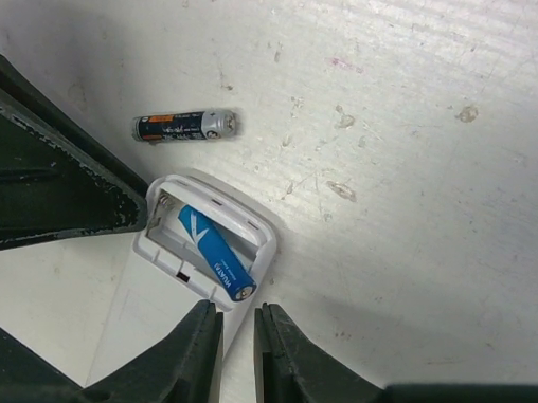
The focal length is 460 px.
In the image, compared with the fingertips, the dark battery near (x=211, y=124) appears higher.
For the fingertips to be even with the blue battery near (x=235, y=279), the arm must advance 1.4 cm.
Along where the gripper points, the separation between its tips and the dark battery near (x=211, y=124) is 5.9 cm.
